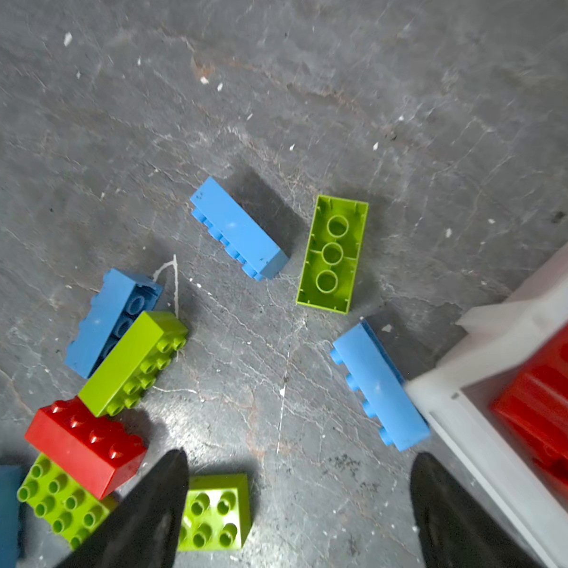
**Question:** Tell me if the blue lego seen at (220, 214) is on the right or left side of the gripper as shown in the photo.
**Answer:** left

**Question:** Which way, left or right, should the blue brick seen at (128, 297) be dragged across the image to reach the blue lego seen at (220, 214)?
**Answer:** right

**Question:** Should the green brick seen at (144, 351) go left or right, in this view, to end up in line with the gripper?
**Answer:** right

**Question:** To move toward the blue lego seen at (220, 214), should the gripper go up or down in the image?
**Answer:** up

**Question:** Compared with the green brick seen at (144, 351), is the blue lego seen at (220, 214) down or up in the picture?
**Answer:** up

